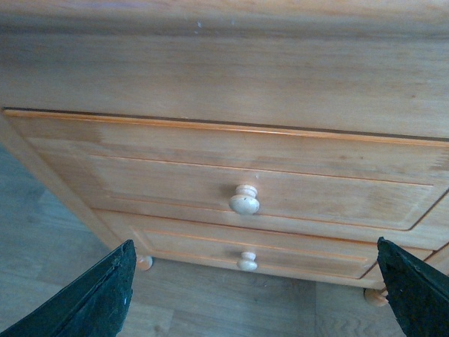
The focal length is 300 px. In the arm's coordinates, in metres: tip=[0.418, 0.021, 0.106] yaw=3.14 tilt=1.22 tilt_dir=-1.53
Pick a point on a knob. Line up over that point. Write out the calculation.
Knob: pixel (243, 200)
Going straight down, the gripper lands: below the picture
Error right in the picture ≈ -0.006 m
Error up in the picture ≈ 0.091 m
Picture right, in the arm's axes = (cos(yaw), sin(yaw)) = (cos(3.14), sin(3.14)) = (-1.000, 0.002)
Picture up, in the arm's axes = (-sin(yaw), cos(yaw)) = (-0.002, -1.000)
Move = error right * picture right + error up * picture up = -0.006 * (-1.000, 0.002) + 0.091 * (-0.002, -1.000) = (0.006, -0.091) m
Goal = tip + move = (0.418, 0.021) + (0.006, -0.091) = (0.424, -0.070) m
Distance to move = sqrt(0.006^2 + (-0.091)^2) = 0.091 m
Lined up already (within 0.02 m)? 0.091 >= 0.02, so no
